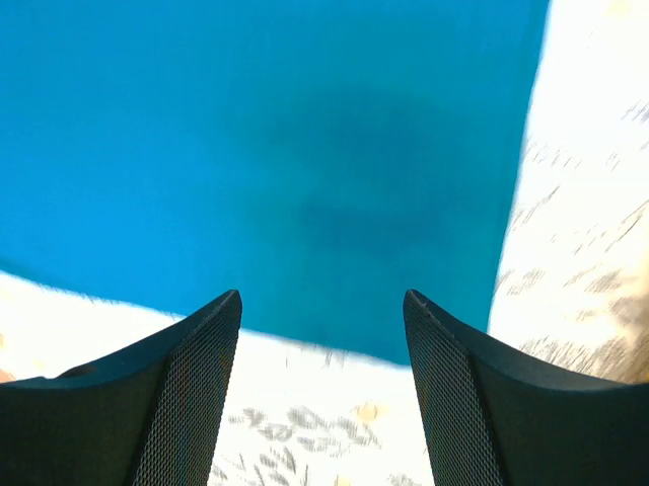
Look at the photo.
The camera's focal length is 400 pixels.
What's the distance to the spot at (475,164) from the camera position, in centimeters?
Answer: 18.9 centimeters or so.
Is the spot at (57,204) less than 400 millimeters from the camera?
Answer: yes
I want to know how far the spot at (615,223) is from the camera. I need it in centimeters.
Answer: I'd estimate 18.3 centimeters.
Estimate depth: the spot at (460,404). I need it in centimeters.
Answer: Roughly 8.8 centimeters from the viewpoint.
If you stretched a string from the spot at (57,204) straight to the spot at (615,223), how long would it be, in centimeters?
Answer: Roughly 30.6 centimeters.
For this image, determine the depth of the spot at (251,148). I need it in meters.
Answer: 0.208 meters.
